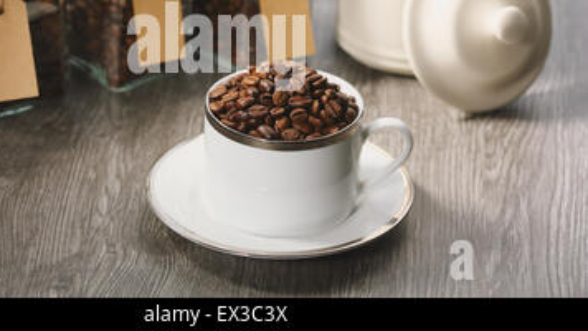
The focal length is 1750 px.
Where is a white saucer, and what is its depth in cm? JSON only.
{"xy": [220, 237], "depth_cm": 93.5}
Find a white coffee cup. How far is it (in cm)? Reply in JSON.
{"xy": [291, 174], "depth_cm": 92.7}
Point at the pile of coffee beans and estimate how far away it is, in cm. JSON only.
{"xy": [283, 103], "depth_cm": 93.9}
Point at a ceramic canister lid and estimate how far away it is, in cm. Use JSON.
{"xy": [476, 25], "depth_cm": 106.4}
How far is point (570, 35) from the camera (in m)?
1.17
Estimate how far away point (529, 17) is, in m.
1.07
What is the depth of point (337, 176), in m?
0.94
